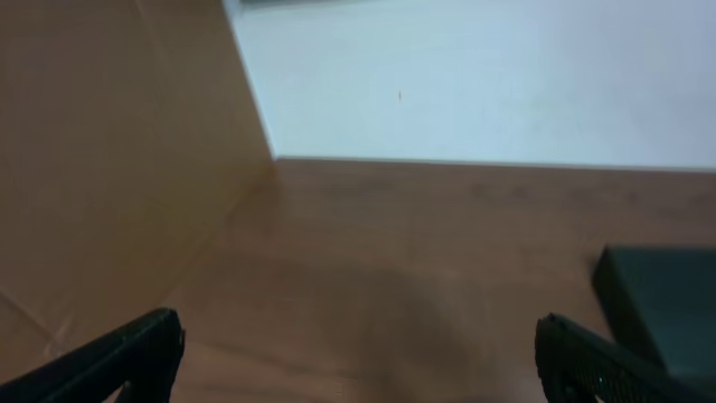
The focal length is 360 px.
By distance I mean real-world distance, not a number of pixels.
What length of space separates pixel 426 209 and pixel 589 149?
0.369m

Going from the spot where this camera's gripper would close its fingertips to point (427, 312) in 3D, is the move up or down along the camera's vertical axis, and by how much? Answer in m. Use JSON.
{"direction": "down", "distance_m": 0.136}

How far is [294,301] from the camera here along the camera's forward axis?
0.610 metres

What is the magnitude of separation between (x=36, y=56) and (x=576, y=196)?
2.905 ft

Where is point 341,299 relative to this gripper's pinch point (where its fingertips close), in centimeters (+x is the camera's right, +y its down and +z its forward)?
(-3.0, 12.7, 50.6)

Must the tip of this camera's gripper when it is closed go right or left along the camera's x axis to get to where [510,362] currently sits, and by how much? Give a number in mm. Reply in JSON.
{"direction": "right", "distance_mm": 200}

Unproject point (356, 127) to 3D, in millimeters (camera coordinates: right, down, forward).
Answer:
(-10, -180, 872)

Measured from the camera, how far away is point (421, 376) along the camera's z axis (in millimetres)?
481

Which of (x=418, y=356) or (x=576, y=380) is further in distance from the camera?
(x=418, y=356)

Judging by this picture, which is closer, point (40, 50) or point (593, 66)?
point (40, 50)

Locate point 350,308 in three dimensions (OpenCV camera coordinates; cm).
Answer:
(-1.6, 17.1, 58.4)

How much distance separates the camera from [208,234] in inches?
29.85

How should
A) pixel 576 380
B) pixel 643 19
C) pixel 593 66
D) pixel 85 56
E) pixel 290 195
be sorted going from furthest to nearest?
1. pixel 290 195
2. pixel 593 66
3. pixel 643 19
4. pixel 85 56
5. pixel 576 380

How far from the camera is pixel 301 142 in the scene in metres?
0.945

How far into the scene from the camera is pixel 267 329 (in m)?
0.573

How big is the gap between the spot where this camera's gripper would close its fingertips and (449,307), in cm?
49.9

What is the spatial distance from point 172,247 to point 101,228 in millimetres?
146

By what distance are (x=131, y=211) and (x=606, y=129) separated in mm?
892

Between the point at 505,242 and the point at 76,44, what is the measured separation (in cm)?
72.0

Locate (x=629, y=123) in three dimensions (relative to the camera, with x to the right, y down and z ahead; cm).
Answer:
(52.8, -15.4, 70.7)

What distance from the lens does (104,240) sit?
1.773 feet

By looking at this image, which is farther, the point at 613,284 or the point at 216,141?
the point at 216,141

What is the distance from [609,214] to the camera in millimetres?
661

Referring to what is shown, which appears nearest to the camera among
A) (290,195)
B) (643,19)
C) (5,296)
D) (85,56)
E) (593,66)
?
(5,296)

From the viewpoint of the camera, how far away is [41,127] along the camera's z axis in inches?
17.90

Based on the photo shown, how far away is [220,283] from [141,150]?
266mm

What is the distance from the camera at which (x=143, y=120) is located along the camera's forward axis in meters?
0.593
